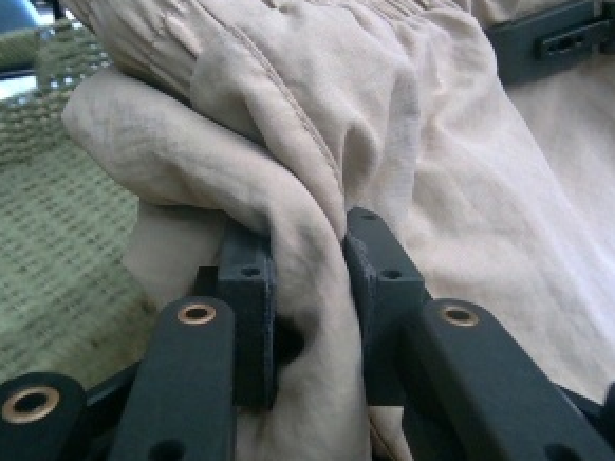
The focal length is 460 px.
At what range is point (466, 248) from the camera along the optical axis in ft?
0.410

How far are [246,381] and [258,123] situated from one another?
1.85 inches

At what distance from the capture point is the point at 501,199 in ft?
0.450

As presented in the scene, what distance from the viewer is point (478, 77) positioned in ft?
0.542

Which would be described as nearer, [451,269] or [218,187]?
[218,187]

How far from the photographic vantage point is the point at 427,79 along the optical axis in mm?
150

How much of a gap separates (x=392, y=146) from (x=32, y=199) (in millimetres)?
343

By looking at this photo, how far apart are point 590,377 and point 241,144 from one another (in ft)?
0.340

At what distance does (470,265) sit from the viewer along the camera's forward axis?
12.2 centimetres

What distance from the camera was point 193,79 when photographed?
0.089 metres

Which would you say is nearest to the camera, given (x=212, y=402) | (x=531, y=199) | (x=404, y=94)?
(x=212, y=402)

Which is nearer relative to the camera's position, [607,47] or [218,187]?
[218,187]

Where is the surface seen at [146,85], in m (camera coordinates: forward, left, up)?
(0.095, 0.035, 0.031)

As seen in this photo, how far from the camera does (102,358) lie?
0.887 ft

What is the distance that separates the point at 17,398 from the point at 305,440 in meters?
0.044

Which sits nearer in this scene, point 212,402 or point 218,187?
point 212,402

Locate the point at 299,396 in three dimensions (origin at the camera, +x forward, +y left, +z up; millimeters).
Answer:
(78, 2, -28)

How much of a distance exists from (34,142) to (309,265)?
1.271 ft

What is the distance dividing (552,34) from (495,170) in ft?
0.248

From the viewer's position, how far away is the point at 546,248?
0.438 feet

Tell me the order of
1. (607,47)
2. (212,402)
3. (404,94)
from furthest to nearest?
(607,47) → (404,94) → (212,402)

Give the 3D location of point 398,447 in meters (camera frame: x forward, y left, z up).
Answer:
(0.083, -0.016, -0.038)

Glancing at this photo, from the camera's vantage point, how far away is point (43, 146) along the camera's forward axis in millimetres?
386
